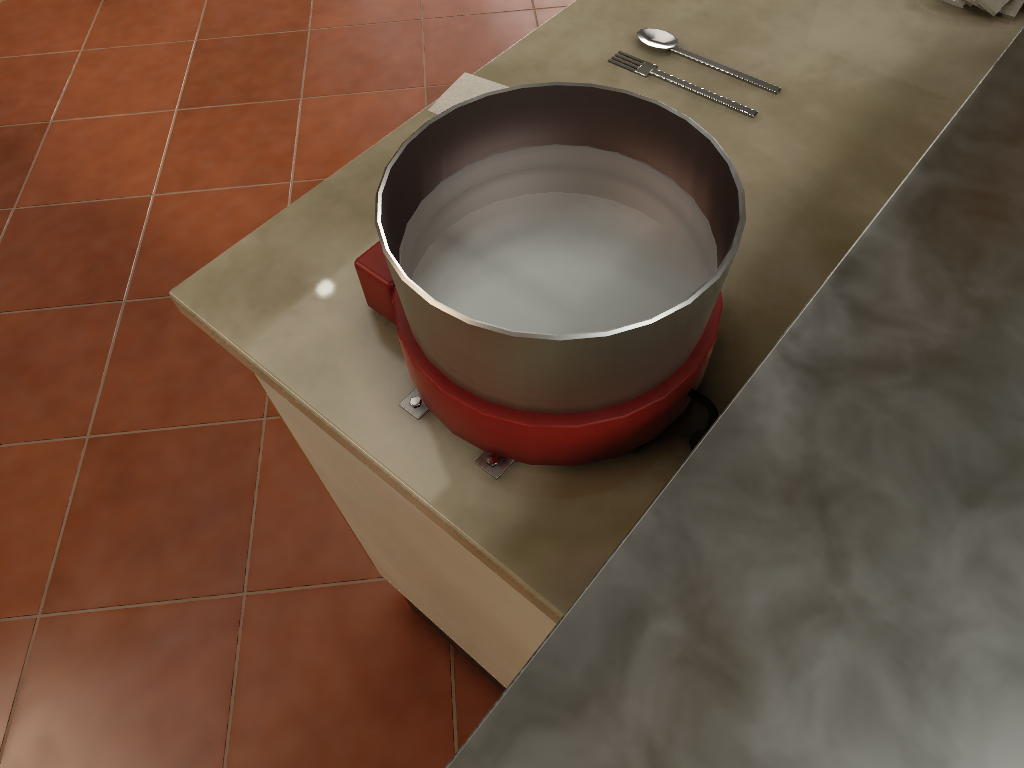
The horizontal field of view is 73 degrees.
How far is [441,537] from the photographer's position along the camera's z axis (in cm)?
64.6

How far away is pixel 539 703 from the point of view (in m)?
0.34

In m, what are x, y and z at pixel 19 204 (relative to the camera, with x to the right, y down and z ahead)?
(-1.425, -0.519, 2.004)

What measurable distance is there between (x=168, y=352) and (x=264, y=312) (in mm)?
1254

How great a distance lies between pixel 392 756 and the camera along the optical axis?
119.3 centimetres

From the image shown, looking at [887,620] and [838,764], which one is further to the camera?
[887,620]

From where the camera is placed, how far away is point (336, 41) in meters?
2.40

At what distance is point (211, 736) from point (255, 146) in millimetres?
1629

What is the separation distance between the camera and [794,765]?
0.32 metres

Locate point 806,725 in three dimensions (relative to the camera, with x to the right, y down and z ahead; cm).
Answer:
(14.0, 16.2, 32.9)

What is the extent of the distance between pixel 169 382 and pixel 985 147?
162.3 cm

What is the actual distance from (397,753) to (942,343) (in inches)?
43.64

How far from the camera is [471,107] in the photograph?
0.51 meters

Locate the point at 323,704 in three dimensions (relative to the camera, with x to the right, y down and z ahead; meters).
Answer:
(-0.338, 0.575, 1.243)

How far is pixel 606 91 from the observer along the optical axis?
20.10 inches

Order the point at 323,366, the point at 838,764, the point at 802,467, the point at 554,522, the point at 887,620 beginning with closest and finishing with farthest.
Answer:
the point at 838,764
the point at 887,620
the point at 802,467
the point at 554,522
the point at 323,366

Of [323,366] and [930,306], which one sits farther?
[323,366]

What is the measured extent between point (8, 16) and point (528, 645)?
10.205 feet

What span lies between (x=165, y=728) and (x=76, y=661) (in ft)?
0.76

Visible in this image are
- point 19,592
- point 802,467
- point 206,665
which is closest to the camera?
point 802,467

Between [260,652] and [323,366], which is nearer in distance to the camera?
[323,366]

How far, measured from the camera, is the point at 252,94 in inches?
88.65

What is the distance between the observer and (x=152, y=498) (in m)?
1.48
